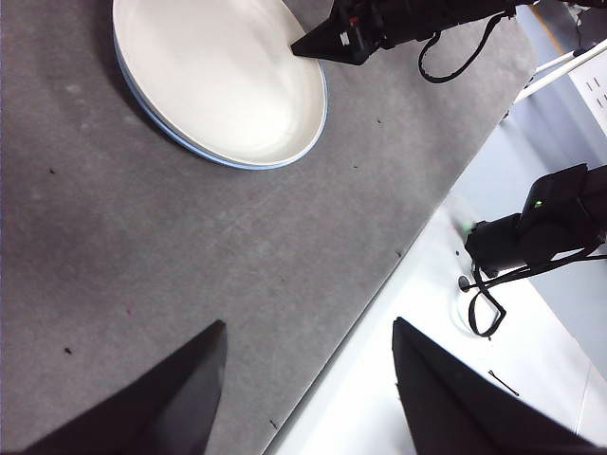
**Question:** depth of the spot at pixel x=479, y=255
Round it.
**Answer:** I'd estimate 53cm.

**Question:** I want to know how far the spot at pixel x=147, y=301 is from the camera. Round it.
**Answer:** About 31cm from the camera.

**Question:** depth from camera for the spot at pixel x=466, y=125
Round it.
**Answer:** Roughly 62cm.

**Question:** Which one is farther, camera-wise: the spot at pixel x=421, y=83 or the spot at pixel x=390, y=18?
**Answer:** The spot at pixel x=421, y=83 is farther.

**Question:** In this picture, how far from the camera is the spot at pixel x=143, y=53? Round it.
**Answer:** 35cm, roughly.

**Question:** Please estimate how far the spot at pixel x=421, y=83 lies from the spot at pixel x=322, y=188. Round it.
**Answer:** My estimate is 25cm.

